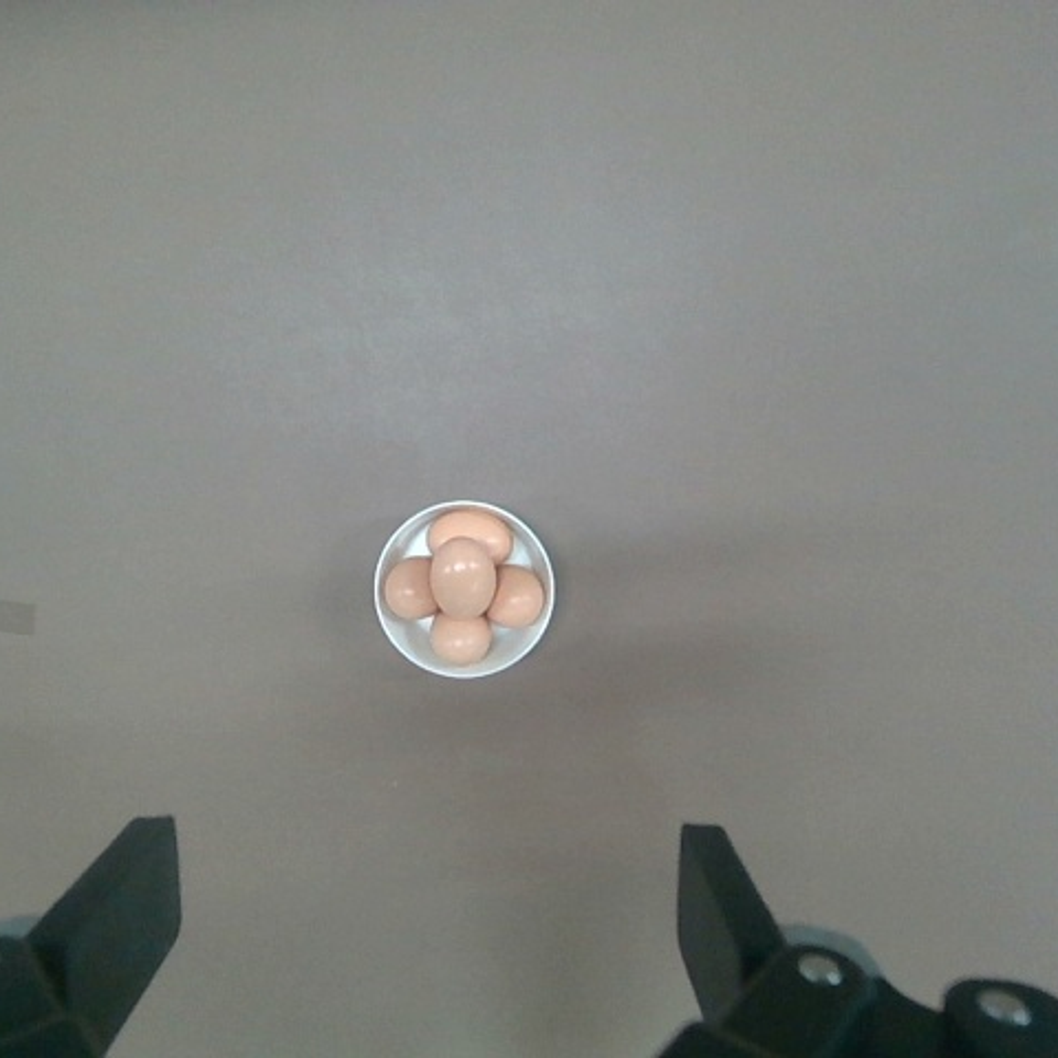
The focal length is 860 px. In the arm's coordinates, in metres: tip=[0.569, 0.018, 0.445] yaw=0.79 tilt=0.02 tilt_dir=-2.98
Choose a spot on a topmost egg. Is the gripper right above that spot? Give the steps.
Topmost egg: at (461, 574)
Where the gripper would land: (482, 563)
Offset right in the image ≈ -0.013 m
Offset up in the image ≈ -0.006 m
Image right, in the arm's axes = (cos(yaw), sin(yaw)) = (cos(0.79), sin(0.79)) = (0.704, 0.710)
Image up, in the arm's axes = (-sin(yaw), cos(yaw)) = (-0.710, 0.704)
Move = offset right · image right + offset up · image up = -0.013 · (0.704, 0.710) + (-0.006) · (-0.710, 0.704) = (-0.005, -0.013) m
Goal = tip + move = (0.569, 0.018) + (-0.005, -0.013) = (0.564, 0.005) m
Length of the move = √((-0.005)² + (-0.013)²) = 0.014 m
Lined up (within 0.02 m)? 0.014 < 0.02, so yes
